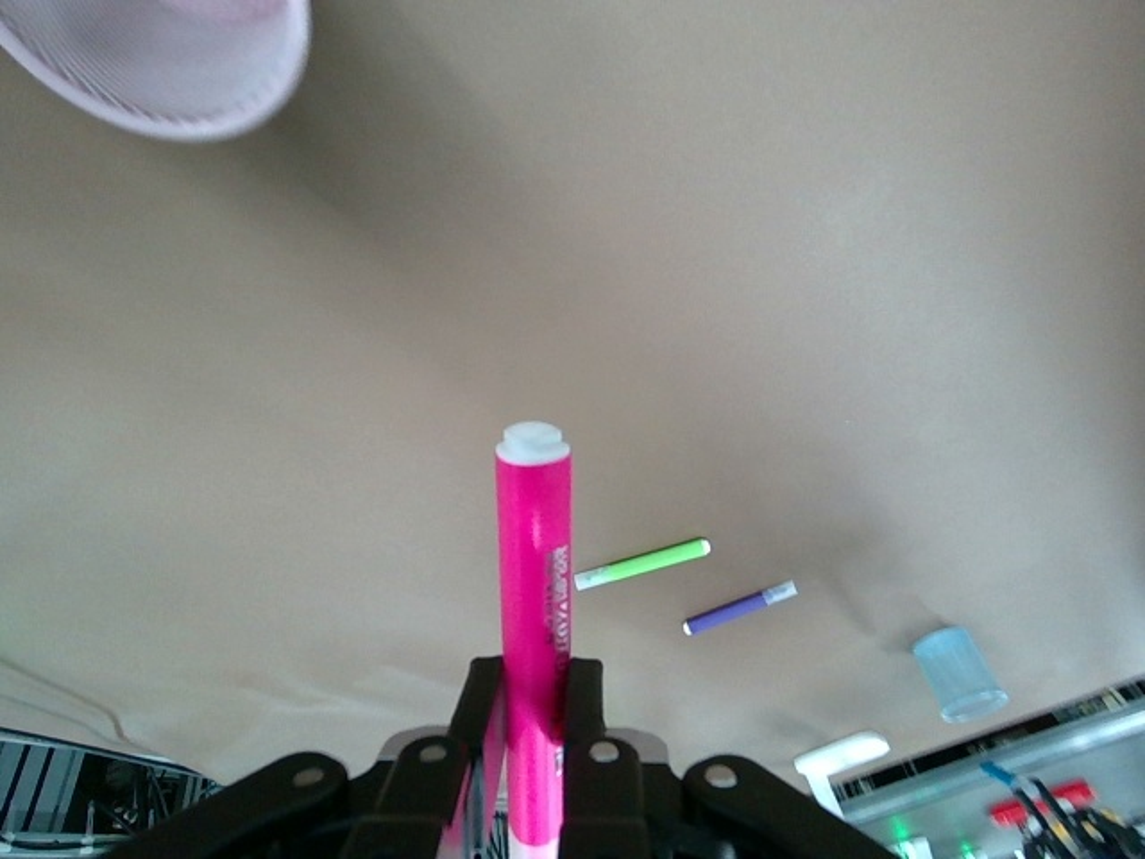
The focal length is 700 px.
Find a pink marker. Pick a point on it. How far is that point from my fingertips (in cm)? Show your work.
Where the fingertips would meet: at (534, 699), depth ≈ 16.4 cm
Pink marker: at (534, 464), depth ≈ 13.5 cm
Ahead = object depth - fingertip depth = 13.5 - 16.4 = -2.9 cm
Right of the fingertips ≈ 0.2 cm
Down from the fingertips ≈ -5.7 cm
Total distance = √(ahead² + right² + down²) = √((-2.9)² + 0.2² + (-5.7)²) = 6.4 cm
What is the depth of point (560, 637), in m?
0.149
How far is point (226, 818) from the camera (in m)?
0.098
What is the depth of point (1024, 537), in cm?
79.5
